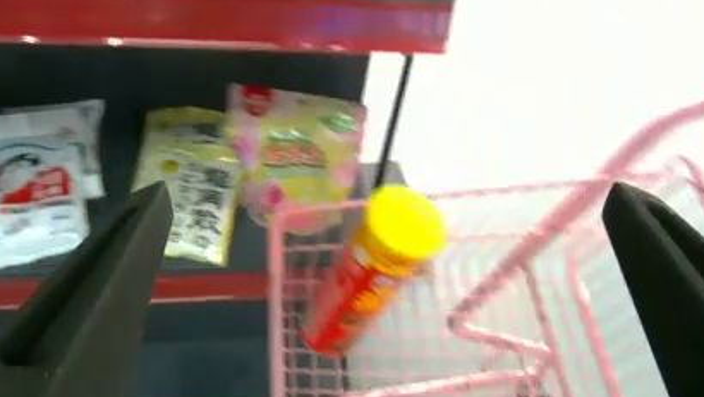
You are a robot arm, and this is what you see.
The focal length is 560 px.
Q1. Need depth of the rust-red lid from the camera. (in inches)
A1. I can't tell, because I don't see any rust-red lid.

